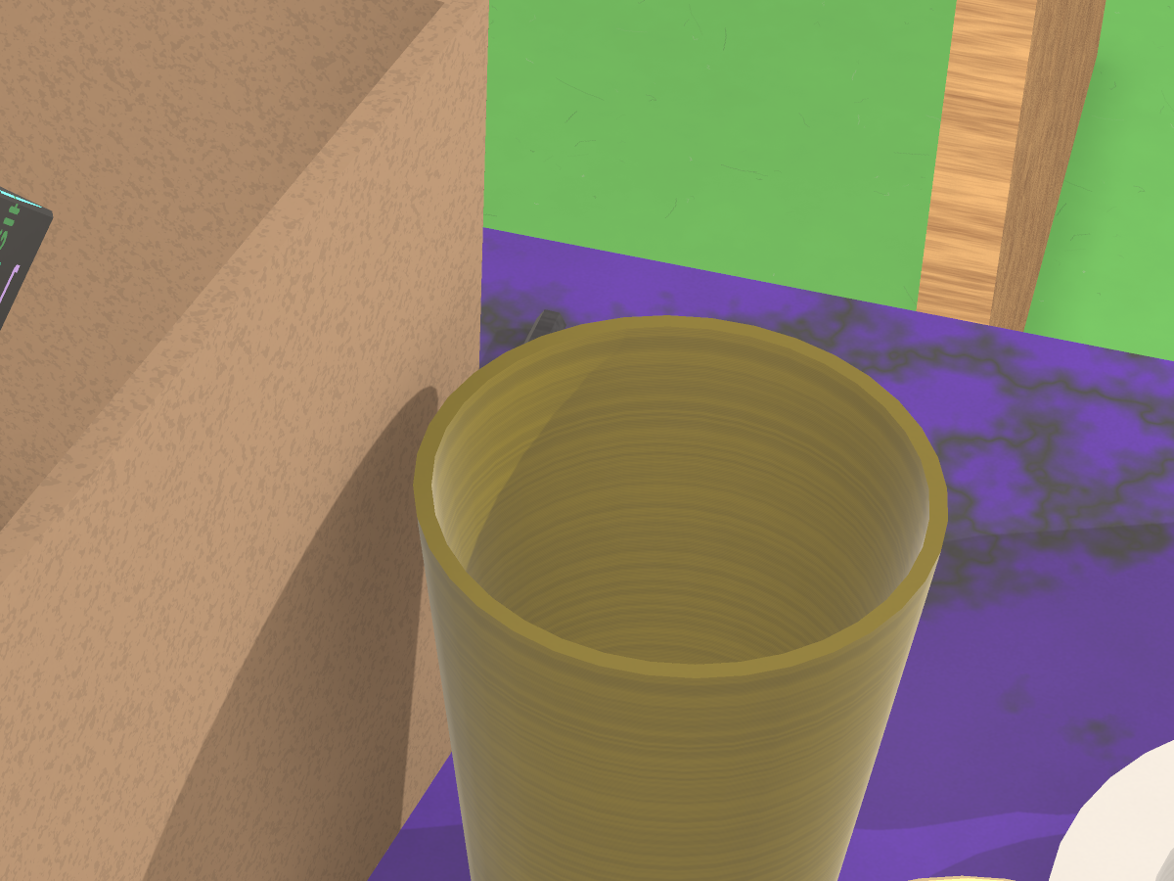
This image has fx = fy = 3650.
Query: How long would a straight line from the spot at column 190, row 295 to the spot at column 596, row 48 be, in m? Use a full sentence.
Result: As the crow flies, the spot at column 190, row 295 to the spot at column 596, row 48 is 1.839 metres.
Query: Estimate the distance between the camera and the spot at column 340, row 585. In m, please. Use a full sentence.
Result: Looking through the camera, the spot at column 340, row 585 is about 0.609 metres away.
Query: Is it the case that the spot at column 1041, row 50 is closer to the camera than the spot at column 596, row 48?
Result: yes
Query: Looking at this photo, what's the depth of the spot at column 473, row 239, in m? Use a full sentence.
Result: In camera coordinates, the spot at column 473, row 239 has a depth of 0.619 metres.
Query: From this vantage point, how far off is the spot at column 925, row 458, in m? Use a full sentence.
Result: Relative to the camera, the spot at column 925, row 458 sits at a depth of 0.599 metres.
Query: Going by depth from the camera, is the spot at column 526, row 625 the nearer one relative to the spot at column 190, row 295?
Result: yes
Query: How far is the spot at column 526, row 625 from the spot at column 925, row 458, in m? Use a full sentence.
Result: Measured in 3D, the distance from the spot at column 526, row 625 to the spot at column 925, row 458 is 0.077 metres.
